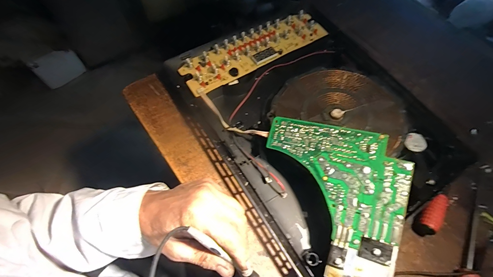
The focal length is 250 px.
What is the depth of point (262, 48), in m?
0.412
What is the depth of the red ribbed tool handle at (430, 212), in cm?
33.0
